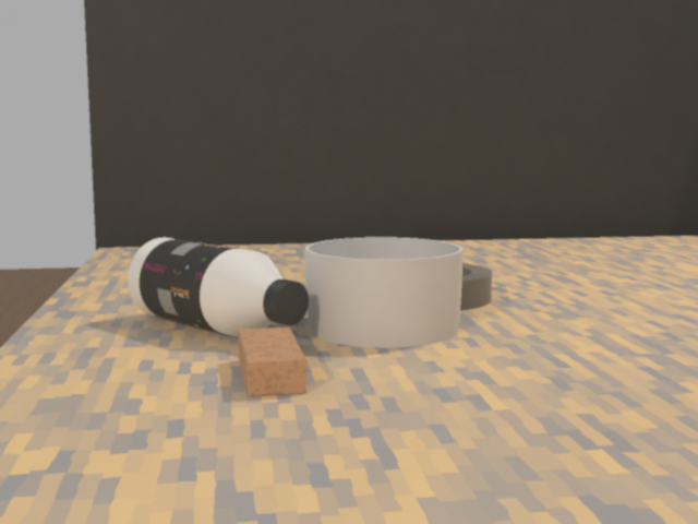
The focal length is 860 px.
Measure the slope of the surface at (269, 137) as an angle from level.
~90 deg
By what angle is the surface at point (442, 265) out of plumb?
~0 deg
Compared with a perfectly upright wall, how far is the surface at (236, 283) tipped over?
~26 deg
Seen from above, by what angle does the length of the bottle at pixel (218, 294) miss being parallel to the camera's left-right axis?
~43 deg
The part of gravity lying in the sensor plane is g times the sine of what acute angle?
~81 deg
